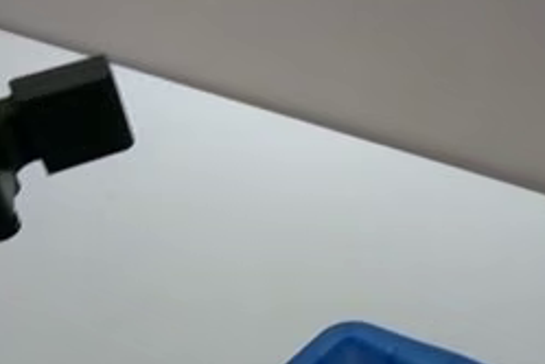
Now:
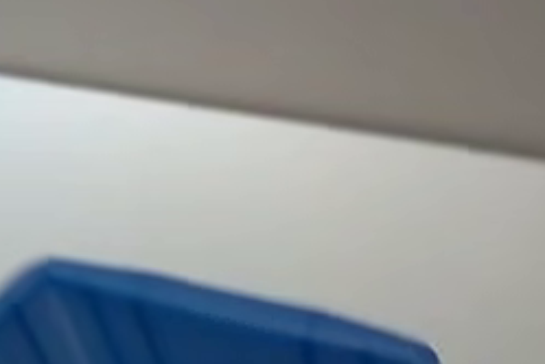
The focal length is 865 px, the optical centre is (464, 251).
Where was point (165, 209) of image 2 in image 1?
[427, 269]
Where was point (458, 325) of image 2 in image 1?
out of view
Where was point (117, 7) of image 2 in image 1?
[399, 61]
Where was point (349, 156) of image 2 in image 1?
out of view
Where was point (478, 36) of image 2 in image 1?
out of view
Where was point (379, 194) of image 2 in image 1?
out of view
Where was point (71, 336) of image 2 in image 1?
out of view
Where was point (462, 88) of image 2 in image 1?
out of view
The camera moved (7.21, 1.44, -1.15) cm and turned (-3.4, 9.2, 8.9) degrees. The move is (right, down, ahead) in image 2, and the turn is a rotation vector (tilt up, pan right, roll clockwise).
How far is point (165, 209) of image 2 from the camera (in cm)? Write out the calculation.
In image 1: (427, 269)
Lens distortion: small
Corrected for the turn = (427, 269) rotated by (3.4, -9.2, -8.9) degrees = (285, 234)
Disparity in x = 285 - 165 = 120 px
Pixels from centre = 285 - 464 = -179 px
Depth = (focal length * move right - pixels from centre * move ahead) / disparity = (865 * 7.21 - (-179) * (-1.15)) / 120 = (6236.65 - 205.85) / 120 = 6030.8 / 120 = 50.3 cm
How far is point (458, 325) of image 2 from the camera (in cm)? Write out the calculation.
In image 1: out of view, so can't triangulate
Depth ~ 41.4 cm
